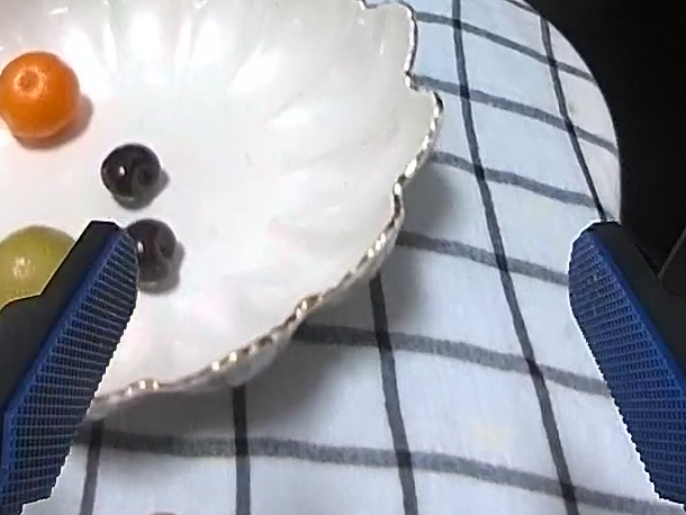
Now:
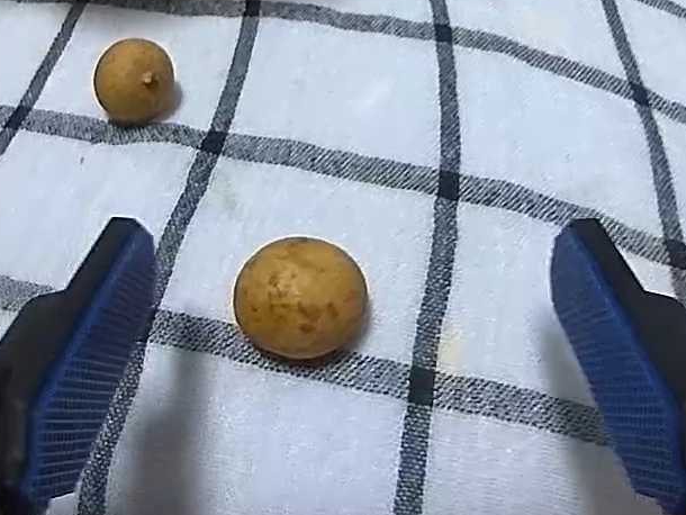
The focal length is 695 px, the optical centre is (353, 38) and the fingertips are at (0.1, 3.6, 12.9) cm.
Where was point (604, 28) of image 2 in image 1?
[539, 429]
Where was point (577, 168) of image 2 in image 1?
out of view
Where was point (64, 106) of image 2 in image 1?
out of view
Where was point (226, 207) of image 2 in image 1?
out of view
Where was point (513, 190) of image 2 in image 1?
out of view
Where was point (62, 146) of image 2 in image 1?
out of view
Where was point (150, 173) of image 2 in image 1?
out of view
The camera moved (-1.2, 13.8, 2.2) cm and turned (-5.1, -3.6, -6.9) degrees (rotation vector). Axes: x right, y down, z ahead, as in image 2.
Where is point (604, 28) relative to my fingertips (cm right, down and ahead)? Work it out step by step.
Same point in image 1: (539, 429)
Lens distortion: too large to triangulate
Estimated depth ≈ 21.1 cm
Right of the camera ≈ 8.0 cm
Down from the camera ≈ -0.3 cm
From the fingertips = (right, down, depth) - fingertips = (8.0, -0.3, 21.1) - (0.1, 3.6, 12.9) = (7.9, -3.9, 8.2) cm
Between the fingers? no
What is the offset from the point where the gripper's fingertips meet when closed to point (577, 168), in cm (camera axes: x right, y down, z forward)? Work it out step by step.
Same point in image 1: out of view, so can't triangulate
Estimated depth ≈ 17.3 cm
Right of the camera ≈ 5.9 cm
Down from the camera ≈ 3.4 cm
From the fingertips = (right, down, depth) - fingertips = (5.9, 3.4, 17.3) - (0.1, 3.6, 12.9) = (5.8, -0.2, 4.4) cm
Between the fingers? no
